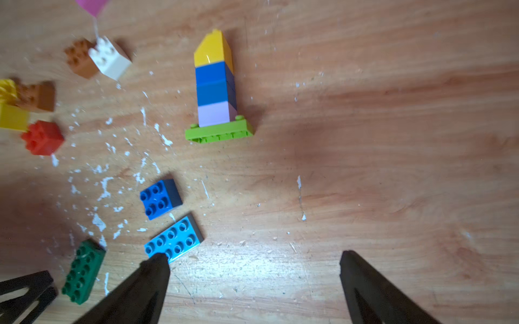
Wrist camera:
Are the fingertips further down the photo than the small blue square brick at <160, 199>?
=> yes
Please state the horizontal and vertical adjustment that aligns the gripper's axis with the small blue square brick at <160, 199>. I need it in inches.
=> left by 4.0 / down by 1.4
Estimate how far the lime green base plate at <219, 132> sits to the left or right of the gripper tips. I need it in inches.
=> left by 1.4
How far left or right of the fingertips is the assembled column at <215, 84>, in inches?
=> left by 1.6
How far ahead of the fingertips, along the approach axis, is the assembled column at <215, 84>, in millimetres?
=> 129
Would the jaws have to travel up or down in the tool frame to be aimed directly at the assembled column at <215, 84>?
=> up
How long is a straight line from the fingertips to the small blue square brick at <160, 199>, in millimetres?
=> 141
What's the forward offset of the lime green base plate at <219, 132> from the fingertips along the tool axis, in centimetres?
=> 10.5
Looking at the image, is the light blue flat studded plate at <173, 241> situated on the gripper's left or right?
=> left
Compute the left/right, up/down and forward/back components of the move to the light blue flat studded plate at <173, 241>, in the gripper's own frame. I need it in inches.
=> left by 3.5 / down by 3.1 / forward by 3.1
